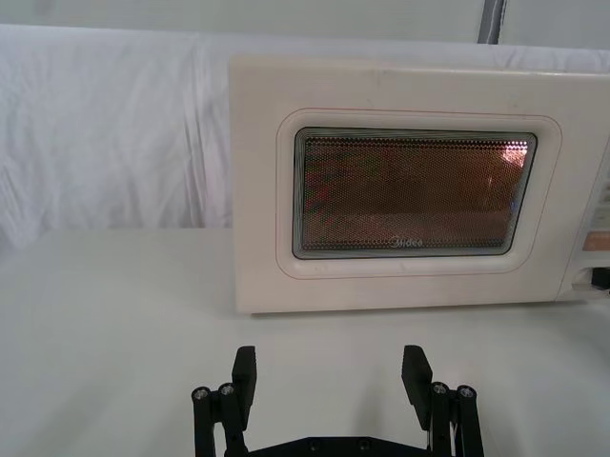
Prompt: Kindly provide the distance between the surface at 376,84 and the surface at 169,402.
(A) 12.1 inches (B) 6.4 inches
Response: A

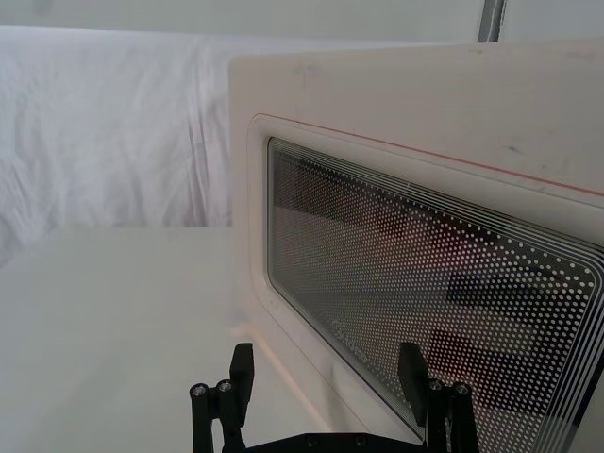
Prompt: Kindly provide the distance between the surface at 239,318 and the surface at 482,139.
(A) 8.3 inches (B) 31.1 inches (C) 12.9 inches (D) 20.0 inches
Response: C

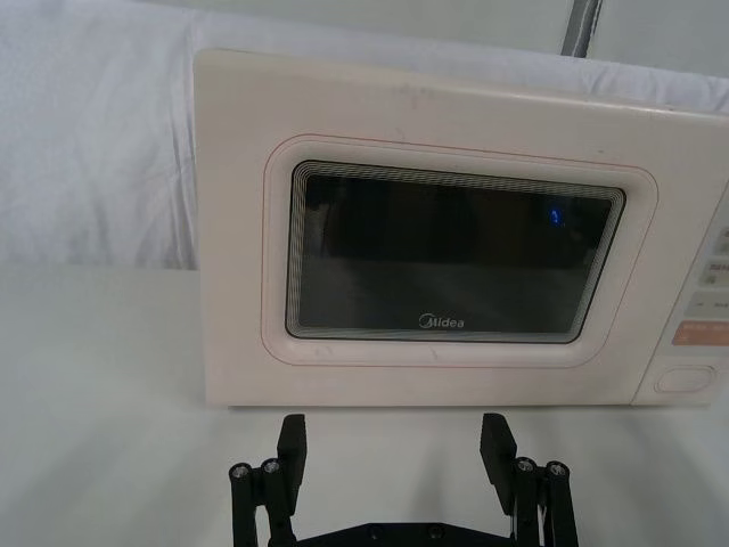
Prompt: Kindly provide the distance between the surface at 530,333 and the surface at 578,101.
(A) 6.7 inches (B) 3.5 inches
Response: A

